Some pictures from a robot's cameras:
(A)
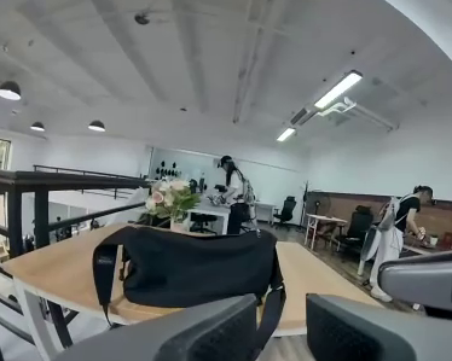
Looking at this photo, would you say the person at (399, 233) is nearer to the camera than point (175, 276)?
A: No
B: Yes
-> A
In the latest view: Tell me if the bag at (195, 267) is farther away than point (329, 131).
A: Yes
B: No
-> B
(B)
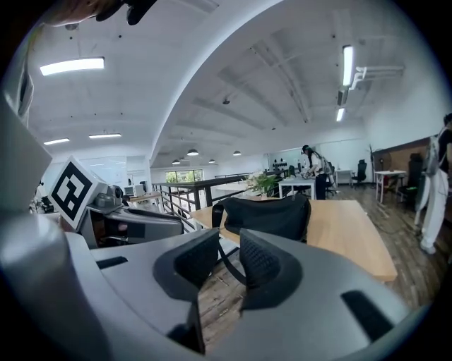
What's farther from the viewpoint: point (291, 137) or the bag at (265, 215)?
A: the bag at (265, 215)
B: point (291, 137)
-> B
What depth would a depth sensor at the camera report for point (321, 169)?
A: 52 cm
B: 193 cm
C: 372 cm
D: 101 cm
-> B
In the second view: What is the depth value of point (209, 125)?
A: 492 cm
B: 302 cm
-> A
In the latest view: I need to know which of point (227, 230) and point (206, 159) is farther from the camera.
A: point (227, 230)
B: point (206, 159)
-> B
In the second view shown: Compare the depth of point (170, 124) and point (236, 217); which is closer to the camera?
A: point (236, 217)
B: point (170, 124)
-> A
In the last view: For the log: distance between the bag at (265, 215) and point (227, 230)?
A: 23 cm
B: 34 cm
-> A
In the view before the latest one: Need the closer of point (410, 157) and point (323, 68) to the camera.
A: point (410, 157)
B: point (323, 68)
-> A
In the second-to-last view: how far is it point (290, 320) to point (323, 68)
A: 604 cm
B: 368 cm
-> B
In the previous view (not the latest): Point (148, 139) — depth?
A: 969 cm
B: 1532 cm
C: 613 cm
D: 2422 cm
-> C
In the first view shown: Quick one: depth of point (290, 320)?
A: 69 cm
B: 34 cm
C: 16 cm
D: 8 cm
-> B
